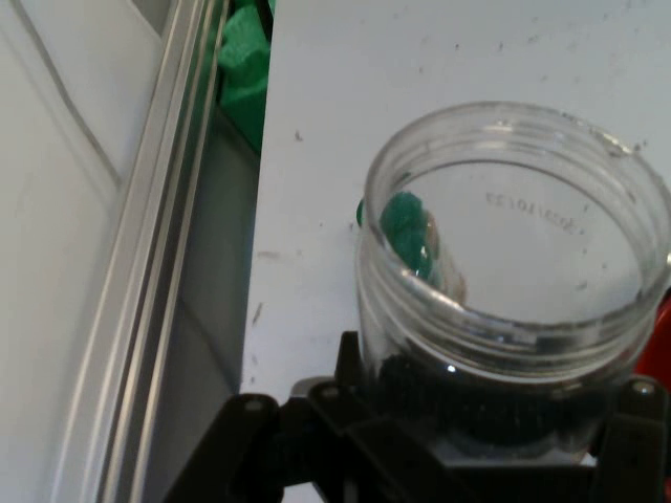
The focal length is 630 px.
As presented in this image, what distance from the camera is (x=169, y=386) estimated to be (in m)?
0.680

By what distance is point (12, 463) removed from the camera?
0.486 meters

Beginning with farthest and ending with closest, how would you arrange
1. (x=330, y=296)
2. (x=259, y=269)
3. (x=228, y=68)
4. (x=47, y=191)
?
(x=228, y=68), (x=47, y=191), (x=259, y=269), (x=330, y=296)

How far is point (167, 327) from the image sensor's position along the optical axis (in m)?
0.583

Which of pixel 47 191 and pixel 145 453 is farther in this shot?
pixel 47 191

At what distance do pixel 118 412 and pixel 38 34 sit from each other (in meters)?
0.391

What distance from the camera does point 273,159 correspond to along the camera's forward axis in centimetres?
57.2

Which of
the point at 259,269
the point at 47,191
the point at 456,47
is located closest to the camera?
the point at 259,269

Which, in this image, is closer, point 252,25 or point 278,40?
point 278,40

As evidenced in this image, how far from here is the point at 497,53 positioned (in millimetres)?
522

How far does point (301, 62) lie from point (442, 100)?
0.181 metres

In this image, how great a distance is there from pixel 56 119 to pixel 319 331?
0.376 meters

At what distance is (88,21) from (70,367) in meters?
0.397

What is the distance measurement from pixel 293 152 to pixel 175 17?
1.271ft

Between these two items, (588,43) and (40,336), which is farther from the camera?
(40,336)

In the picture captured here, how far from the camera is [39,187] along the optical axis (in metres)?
0.594

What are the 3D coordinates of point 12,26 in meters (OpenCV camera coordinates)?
(-0.311, -0.216, 0.613)

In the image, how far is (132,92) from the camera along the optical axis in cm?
75.7

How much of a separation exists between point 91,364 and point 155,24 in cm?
50.1

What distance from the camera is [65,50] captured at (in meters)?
0.672

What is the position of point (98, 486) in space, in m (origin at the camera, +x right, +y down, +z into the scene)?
(-0.172, 0.171, 0.464)

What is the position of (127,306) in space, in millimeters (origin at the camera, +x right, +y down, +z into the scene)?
(-184, 49, 562)

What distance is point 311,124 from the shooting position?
22.72 inches
